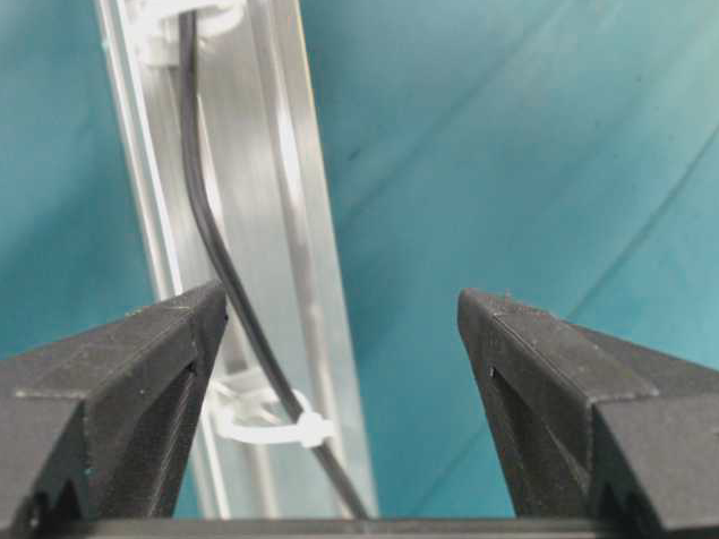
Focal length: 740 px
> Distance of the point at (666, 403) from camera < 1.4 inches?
No.
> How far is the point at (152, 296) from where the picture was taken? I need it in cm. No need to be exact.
Approx. 25 centimeters.
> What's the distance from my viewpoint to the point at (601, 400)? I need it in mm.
Approx. 87 millimeters.
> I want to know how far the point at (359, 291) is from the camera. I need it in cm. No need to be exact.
Approx. 30 centimeters.
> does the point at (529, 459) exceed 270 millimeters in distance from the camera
No.
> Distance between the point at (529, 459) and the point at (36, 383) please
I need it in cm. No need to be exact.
Approx. 8 centimeters.
